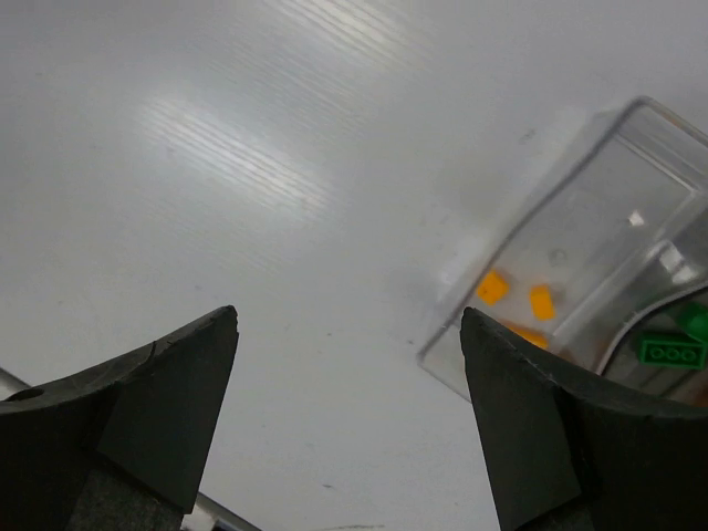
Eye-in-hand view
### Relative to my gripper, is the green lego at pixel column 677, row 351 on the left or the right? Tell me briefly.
Confirmed: right.

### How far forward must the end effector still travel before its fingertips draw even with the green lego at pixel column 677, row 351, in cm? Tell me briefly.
Something like 4.1cm.

